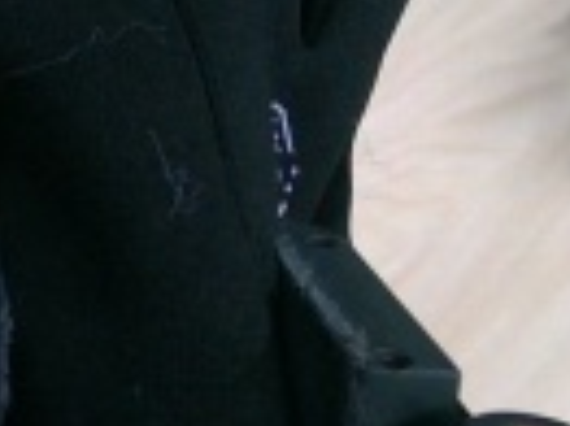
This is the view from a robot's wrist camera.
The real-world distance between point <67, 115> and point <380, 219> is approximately 30.9 centimeters.
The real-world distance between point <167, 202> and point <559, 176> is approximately 36.5 centimeters.
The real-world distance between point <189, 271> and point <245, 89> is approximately 2.0 centimeters.
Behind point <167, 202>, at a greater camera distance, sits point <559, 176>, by 34.4 centimeters.
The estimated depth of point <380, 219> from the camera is 39.4 centimeters.
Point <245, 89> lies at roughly 9.9 centimeters from the camera.
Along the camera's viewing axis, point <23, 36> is 8.9 centimeters out.
